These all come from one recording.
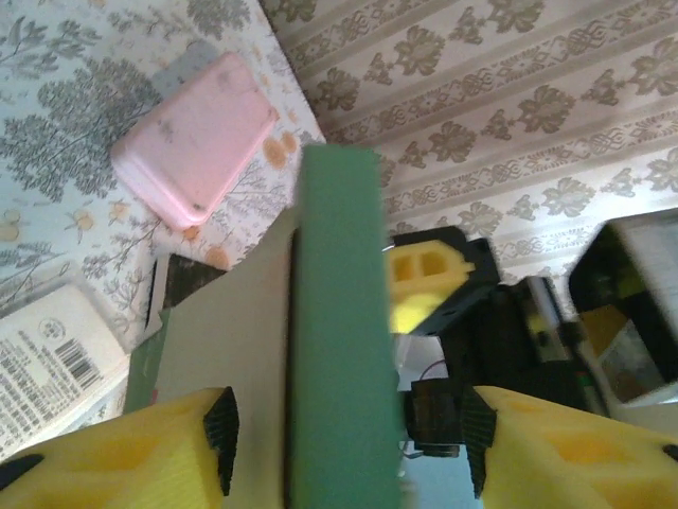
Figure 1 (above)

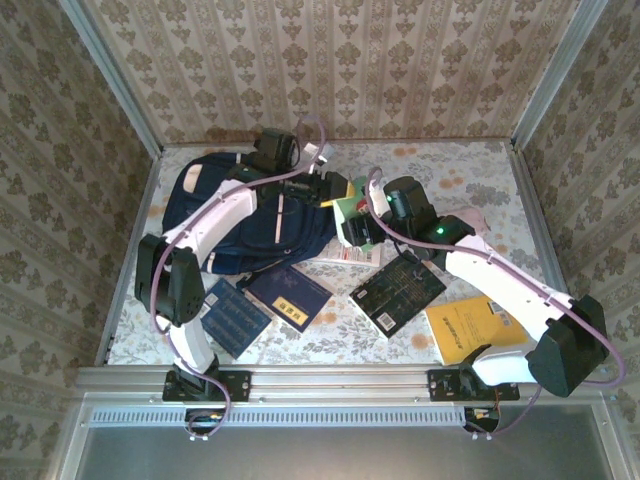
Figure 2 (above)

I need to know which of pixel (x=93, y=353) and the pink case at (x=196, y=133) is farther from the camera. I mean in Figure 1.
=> the pink case at (x=196, y=133)
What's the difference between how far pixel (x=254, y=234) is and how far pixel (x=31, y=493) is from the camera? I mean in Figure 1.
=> roughly 0.390 m
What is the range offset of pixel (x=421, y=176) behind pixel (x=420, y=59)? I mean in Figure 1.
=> roughly 0.096 m
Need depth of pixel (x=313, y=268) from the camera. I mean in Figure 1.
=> roughly 0.082 m
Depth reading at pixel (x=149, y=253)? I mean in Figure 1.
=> roughly 0.335 m
